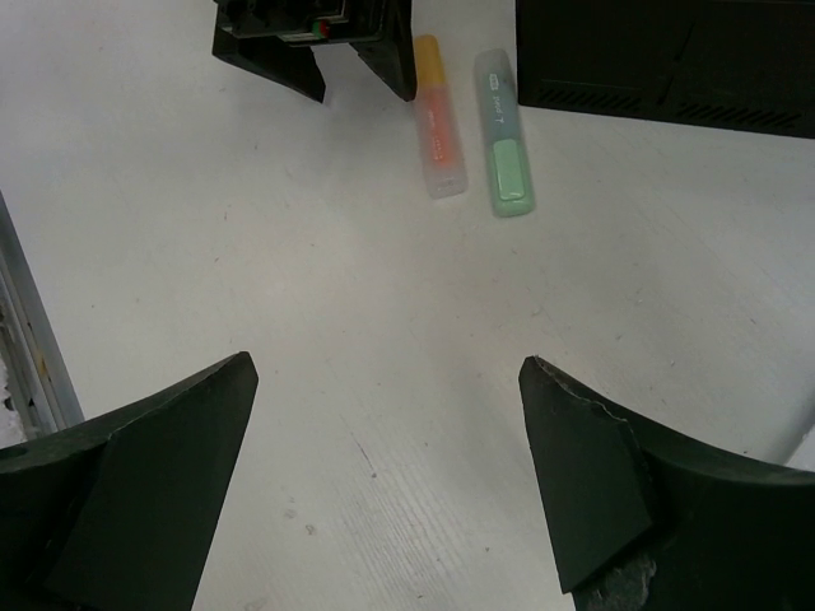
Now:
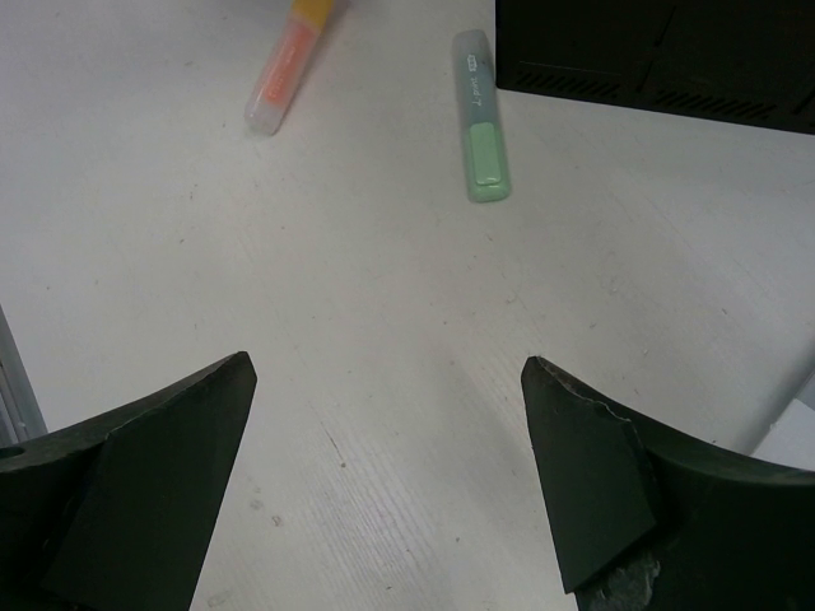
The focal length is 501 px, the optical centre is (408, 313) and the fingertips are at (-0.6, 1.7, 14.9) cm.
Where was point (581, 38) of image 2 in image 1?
[601, 56]
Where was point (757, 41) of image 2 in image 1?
[778, 53]
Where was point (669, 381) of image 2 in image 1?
[697, 391]
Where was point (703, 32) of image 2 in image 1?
[723, 46]
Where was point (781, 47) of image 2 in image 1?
[803, 58]
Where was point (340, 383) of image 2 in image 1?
[370, 396]
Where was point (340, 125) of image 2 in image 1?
[366, 145]
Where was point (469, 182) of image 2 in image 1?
[493, 198]
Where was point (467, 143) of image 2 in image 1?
[491, 159]
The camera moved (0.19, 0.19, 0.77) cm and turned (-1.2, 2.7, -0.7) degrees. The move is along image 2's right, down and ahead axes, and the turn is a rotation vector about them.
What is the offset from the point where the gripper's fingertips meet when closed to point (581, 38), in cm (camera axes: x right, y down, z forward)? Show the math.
In image 1: (601, 56)
Lens distortion: small
Corrected for the turn = (601, 56) rotated by (1.2, -2.7, 0.7) degrees = (579, 49)
Shift in y = 49 - 38 = 11 px
Pixels from centre = 49 - 313 = -264 px
Depth = (focal length * move down - pixels from centre * move ahead) / shift = (501 * 0.19 - (-264) * 0.77) / 11 = (95.19 - (-203.28)) / 11 = 298.47 / 11 = 27.1 cm
Right of the camera ~ 9.5 cm
Down from the camera ~ -15.1 cm
From the fingertips = (right, down, depth) - fingertips = (9.5, -15.1, 27.1) - (-0.6, 1.7, 14.9) = (10.1, -16.8, 12.2) cm
Between the fingers? no
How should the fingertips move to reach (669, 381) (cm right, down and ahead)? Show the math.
In image 1: (697, 391)
Lens distortion: small
Corrected for the turn = (697, 391) rotated by (1.2, -2.7, 0.7) degrees = (665, 382)
Shift in x = 665 - 669 = -4 px, too small to triangulate
Estimated depth ~ 26.1 cm
Right of the camera ~ 13.8 cm
Down from the camera ~ 3.6 cm
From the fingertips = (right, down, depth) - fingertips = (13.8, 3.6, 26.1) - (-0.6, 1.7, 14.9) = (14.4, 1.9, 11.2) cm
Between the fingers? no
